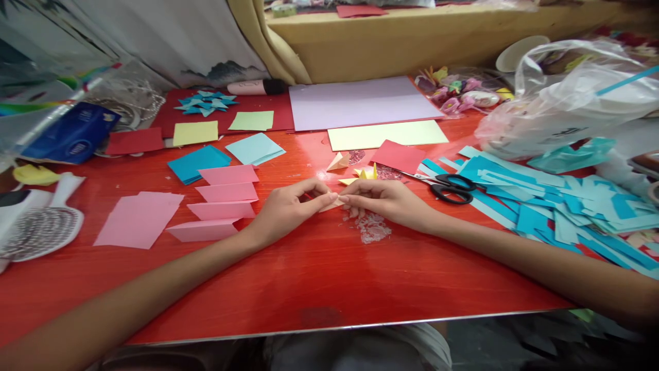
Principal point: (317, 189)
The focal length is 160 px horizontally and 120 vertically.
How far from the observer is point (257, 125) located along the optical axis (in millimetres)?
329

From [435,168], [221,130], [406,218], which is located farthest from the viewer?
[221,130]

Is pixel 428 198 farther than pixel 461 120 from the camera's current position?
No

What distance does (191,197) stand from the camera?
0.251m

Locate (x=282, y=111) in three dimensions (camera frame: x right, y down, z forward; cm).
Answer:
(-7.6, -22.8, 35.8)

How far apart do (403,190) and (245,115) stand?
366 mm

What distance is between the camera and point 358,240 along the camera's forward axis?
0.670 ft

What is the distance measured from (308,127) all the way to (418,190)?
0.246 metres

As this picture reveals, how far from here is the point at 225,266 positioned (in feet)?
0.556

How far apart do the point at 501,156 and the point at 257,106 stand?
0.481m

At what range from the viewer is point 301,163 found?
27.5 centimetres

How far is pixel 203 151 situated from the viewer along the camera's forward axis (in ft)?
0.982

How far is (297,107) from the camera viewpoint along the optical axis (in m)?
0.350

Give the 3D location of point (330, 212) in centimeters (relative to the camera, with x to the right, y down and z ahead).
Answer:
(1.8, 4.3, 22.5)

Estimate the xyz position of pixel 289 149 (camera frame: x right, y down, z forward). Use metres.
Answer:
(-0.050, -0.095, 0.295)

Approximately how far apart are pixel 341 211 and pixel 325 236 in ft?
0.159

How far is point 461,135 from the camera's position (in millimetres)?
303

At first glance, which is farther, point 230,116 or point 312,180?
point 230,116

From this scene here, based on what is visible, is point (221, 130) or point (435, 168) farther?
point (221, 130)

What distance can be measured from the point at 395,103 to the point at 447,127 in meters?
0.133

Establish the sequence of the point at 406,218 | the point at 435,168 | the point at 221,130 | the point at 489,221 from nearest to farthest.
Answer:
the point at 406,218 < the point at 489,221 < the point at 435,168 < the point at 221,130

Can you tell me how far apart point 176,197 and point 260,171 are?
0.442ft

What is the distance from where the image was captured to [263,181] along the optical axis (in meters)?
0.261
